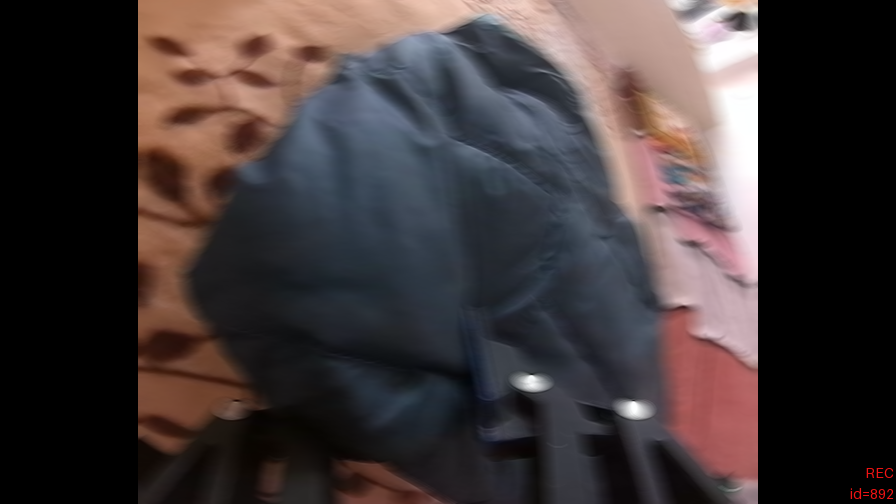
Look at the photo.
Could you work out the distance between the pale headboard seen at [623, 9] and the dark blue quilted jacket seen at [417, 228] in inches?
Roughly 78.1 inches in a straight line.
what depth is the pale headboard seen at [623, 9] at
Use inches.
I'd say 50.5 inches.
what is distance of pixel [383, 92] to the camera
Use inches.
Close to 4.3 inches.
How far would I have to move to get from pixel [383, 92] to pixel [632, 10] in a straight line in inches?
Around 77.5 inches.
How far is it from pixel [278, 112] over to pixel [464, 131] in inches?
Approximately 3.8 inches.
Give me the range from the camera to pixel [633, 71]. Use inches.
60.2 inches, roughly.
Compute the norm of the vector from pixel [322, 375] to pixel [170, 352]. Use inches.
I'd say 3.1 inches.
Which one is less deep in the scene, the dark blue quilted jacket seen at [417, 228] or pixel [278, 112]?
Closer: the dark blue quilted jacket seen at [417, 228]
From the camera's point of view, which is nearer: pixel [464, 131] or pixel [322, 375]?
Pixel [322, 375] is nearer.
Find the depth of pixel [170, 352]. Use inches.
That's 3.6 inches.
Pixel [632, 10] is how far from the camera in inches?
50.1 inches from the camera.
